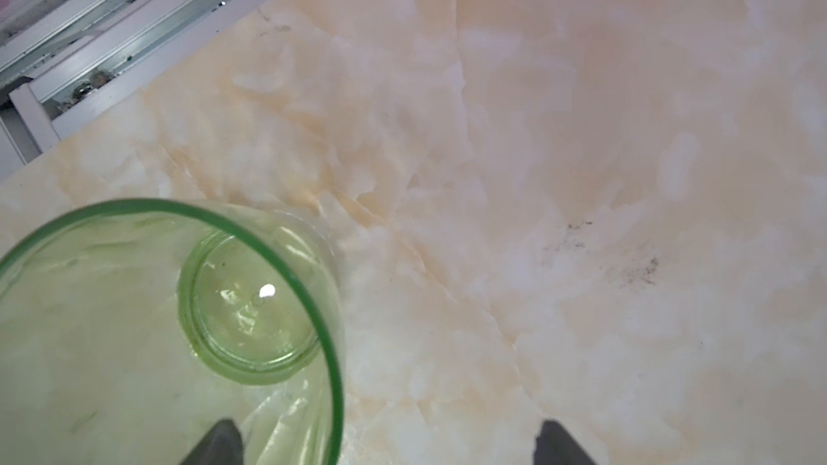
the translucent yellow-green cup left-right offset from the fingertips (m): 0.067 to the left
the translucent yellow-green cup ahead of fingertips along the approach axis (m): 0.072
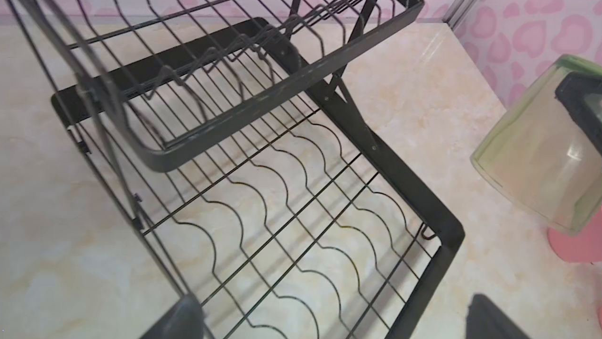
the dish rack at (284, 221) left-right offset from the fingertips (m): 0.059 to the left
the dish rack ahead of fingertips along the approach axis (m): 0.238
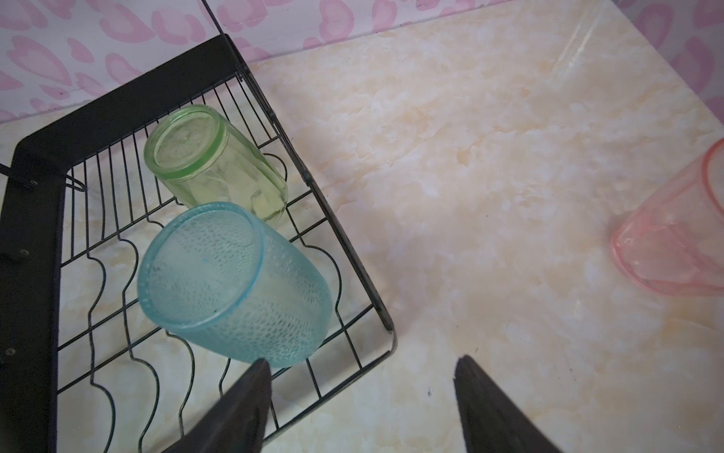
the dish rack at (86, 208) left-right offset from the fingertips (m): 0.350 to the left
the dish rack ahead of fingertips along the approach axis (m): 0.233
